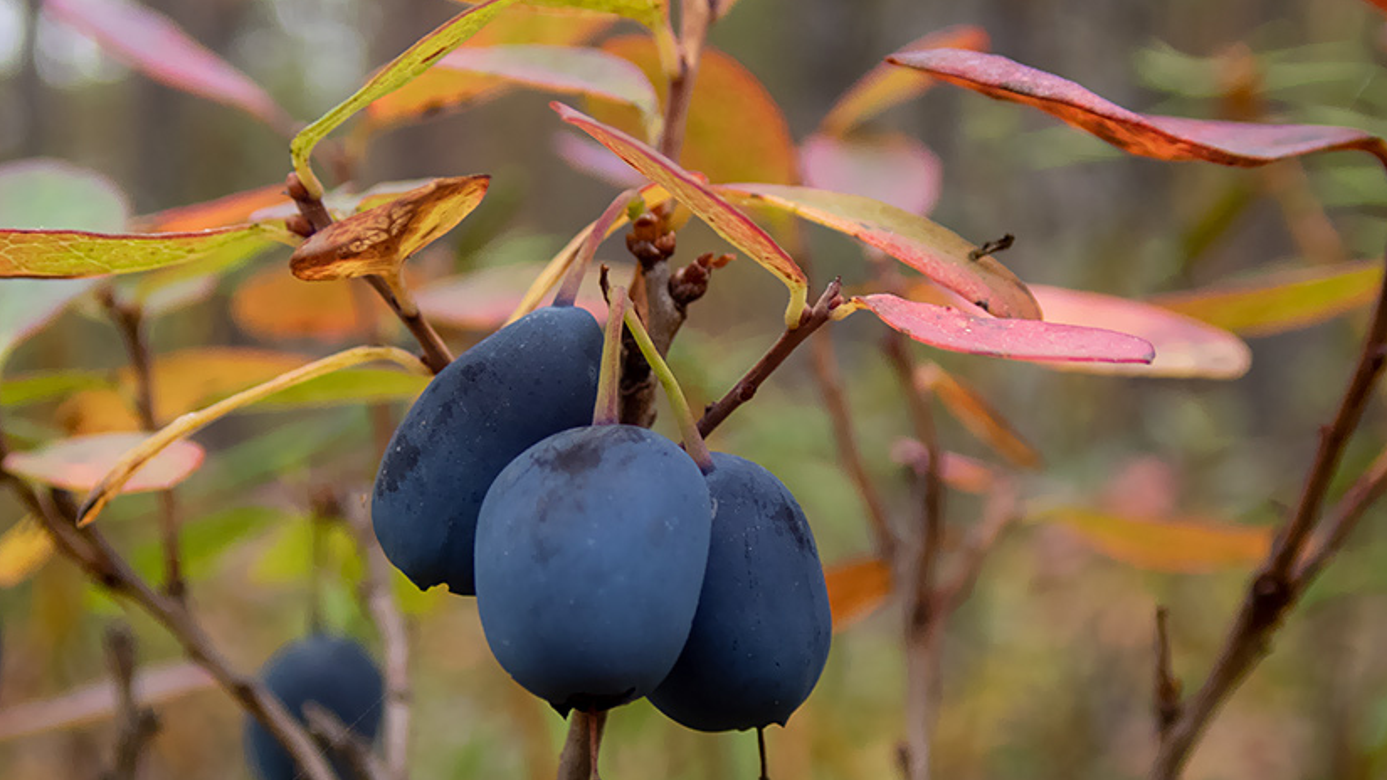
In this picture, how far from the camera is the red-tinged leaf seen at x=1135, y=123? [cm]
approx. 6.8 centimetres
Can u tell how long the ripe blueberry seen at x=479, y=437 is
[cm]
approx. 1.2 centimetres
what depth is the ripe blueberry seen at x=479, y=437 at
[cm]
approx. 6.5 centimetres
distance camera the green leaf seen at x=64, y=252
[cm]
approx. 6.4 centimetres
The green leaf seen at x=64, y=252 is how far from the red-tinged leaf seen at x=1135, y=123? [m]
approx. 0.040 metres
